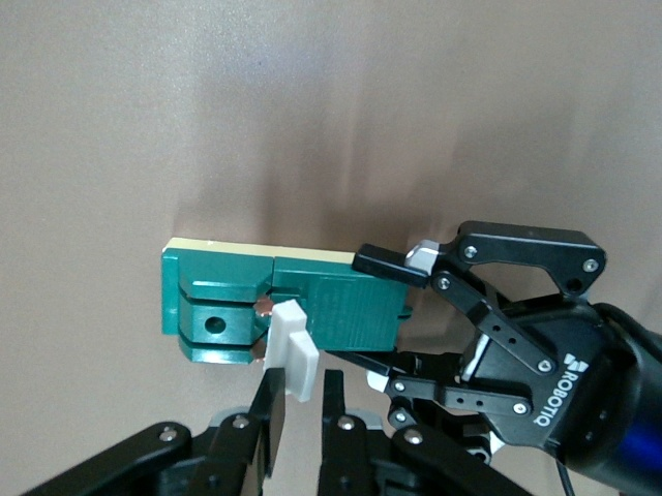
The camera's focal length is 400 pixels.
Q1. Does pixel (330, 481) lie farther from the camera than pixel (366, 238)? Write 1 for yes and 0 for no.
A1. 0

Q2. Could you estimate how far pixel (74, 366) is from the camera in m? Reply in plain English.
A2. About 0.220 meters from the camera.

Q3. How far is pixel (418, 385) from pixel (472, 370) in m? Reply in plain English.
A3. I'd say 0.028 meters.

Q4. Is it the case that pixel (424, 445) lies farther from the camera than pixel (472, 370)? Write 1 for yes and 0 for no.
A4. 0

